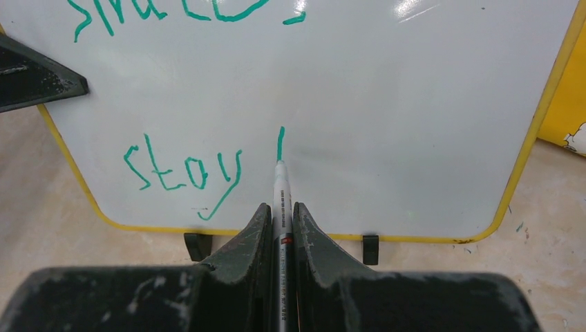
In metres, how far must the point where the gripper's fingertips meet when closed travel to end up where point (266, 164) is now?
0.084

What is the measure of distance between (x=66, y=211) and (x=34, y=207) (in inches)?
1.74

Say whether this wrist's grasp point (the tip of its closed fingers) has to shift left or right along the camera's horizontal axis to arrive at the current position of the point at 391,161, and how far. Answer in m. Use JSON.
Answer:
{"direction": "right", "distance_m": 0.074}

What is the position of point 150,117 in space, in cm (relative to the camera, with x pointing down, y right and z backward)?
(-3.7, -10.5, -21.8)

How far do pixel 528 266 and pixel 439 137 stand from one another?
0.159m

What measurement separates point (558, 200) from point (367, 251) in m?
0.186

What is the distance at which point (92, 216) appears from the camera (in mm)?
327

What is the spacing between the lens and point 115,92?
0.210 m

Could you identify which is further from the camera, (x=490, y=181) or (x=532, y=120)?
(x=490, y=181)

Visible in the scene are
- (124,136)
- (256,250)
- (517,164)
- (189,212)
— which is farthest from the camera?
(189,212)

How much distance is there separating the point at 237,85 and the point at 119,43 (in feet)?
0.260

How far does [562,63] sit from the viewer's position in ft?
0.542

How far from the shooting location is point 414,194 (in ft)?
0.738

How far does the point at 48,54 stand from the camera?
0.200 m

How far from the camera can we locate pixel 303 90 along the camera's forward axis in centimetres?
19.2

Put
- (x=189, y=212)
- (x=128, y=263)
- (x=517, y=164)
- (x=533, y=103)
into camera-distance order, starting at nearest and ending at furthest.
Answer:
1. (x=533, y=103)
2. (x=517, y=164)
3. (x=189, y=212)
4. (x=128, y=263)

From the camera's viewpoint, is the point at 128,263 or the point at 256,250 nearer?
the point at 256,250

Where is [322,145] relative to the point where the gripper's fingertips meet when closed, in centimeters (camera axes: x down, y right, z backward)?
(-3.6, 2.4, -6.3)

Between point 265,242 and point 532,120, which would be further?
point 532,120

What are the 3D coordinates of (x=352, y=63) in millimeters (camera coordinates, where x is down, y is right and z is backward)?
(-63, 36, -180)

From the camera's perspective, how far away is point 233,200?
0.251 metres

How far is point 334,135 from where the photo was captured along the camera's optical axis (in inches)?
8.16

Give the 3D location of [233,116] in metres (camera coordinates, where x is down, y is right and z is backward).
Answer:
(-0.036, -0.042, -0.209)

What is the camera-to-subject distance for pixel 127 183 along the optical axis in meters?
0.255

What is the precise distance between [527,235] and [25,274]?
498 mm

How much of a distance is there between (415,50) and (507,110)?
0.071m

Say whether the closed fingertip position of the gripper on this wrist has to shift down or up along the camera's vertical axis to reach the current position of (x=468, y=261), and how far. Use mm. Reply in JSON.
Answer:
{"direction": "down", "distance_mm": 62}
